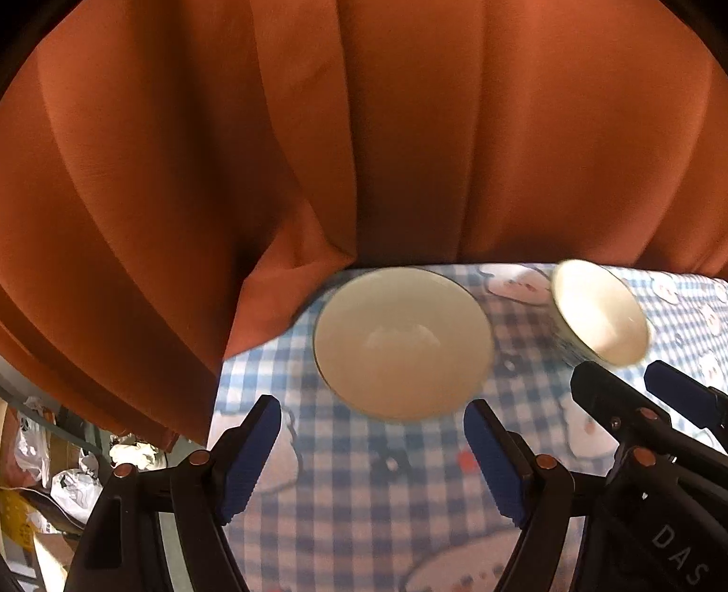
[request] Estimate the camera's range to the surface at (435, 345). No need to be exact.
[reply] 9in
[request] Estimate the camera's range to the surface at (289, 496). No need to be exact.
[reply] 7in
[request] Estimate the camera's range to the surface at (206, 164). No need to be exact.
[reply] 10in
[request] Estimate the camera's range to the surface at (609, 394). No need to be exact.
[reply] 3in
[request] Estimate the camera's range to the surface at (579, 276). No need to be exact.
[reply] 9in
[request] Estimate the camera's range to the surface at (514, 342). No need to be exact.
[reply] 10in
